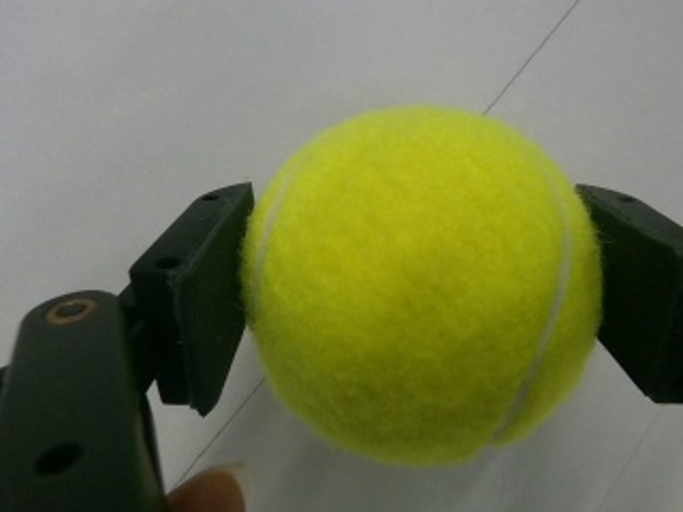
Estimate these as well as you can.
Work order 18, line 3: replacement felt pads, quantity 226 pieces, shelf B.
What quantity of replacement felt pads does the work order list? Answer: The work order lists 226 pieces.
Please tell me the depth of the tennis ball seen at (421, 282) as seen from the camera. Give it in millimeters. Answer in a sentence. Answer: From where the picture was taken, the tennis ball seen at (421, 282) is about 58 millimeters away.
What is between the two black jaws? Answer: A yellow tennis ball is between the two black jaws.
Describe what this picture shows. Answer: A fuzzy yellow tennis ball is held between two black gripper jaws above a pale surface with a thin dark line across it, and a fingertip shows at the bottom edge.
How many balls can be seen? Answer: There is one ball.
